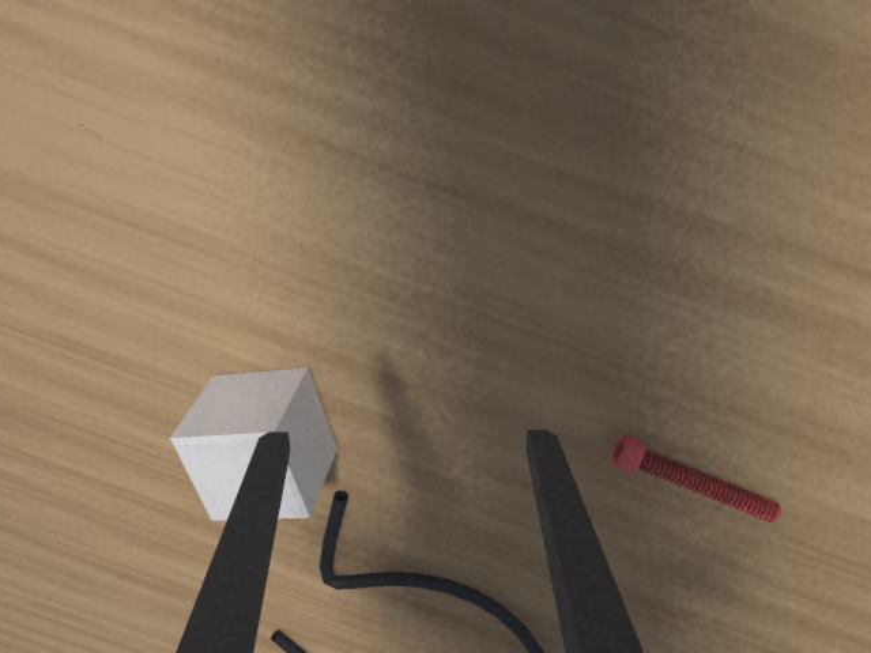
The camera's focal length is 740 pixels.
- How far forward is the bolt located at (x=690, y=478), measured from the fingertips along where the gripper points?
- Looks like 55 mm.
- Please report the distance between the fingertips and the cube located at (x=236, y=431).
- About 84 mm straight-line.
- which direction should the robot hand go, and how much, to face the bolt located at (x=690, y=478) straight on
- Adjust 73 mm to the right and 60 mm down.
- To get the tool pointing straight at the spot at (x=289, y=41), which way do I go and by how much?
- Roughly 25 mm to the left and 43 mm up.
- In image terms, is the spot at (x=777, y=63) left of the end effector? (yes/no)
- No
